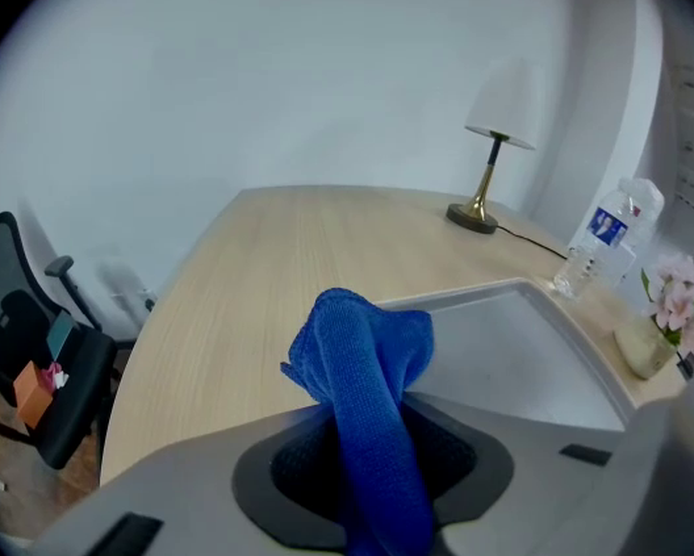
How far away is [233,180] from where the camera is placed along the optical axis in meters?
0.53

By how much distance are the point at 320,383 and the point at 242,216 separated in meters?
0.39

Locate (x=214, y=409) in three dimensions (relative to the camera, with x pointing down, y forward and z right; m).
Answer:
(0.091, 0.111, -0.097)

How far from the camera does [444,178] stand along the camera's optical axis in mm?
629

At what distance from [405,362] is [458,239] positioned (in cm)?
33.1

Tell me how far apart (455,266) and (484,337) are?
0.14 metres

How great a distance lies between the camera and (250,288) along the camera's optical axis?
0.696 feet

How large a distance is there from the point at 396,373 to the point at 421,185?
2.294 ft

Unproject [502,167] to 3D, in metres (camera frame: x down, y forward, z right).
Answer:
(-0.469, 0.619, 0.613)

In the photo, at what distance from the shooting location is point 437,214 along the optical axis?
17.66 inches

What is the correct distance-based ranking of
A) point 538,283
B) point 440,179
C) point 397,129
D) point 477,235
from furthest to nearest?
point 440,179 → point 397,129 → point 477,235 → point 538,283

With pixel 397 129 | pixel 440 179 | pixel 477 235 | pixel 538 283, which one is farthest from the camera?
pixel 440 179

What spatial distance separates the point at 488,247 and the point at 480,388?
1.053ft

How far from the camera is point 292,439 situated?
2.31 inches

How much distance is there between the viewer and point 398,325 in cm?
10.9

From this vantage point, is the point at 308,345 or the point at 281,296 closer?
the point at 308,345

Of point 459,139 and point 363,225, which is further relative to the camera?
point 459,139

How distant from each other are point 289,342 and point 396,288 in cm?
13.0

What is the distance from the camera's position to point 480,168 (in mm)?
618

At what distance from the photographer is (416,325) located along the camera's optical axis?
11.4cm

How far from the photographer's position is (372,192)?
54.9cm

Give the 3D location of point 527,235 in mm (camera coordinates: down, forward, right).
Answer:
(-135, 434, 508)

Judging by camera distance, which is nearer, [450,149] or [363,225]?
[363,225]
